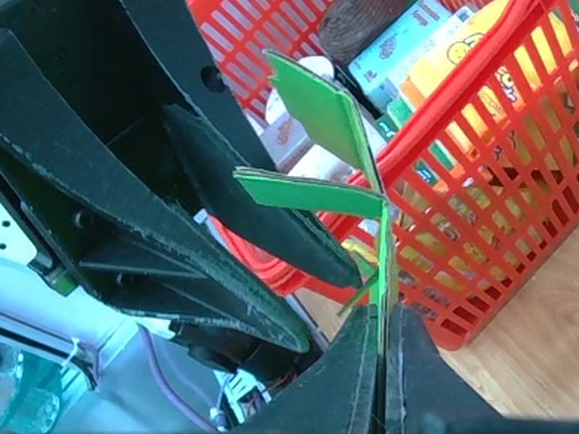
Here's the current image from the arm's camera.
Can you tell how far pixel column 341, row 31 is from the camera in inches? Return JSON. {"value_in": 27.7}
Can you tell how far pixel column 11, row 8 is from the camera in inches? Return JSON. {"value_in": 7.3}
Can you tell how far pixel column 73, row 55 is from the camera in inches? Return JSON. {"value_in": 7.9}
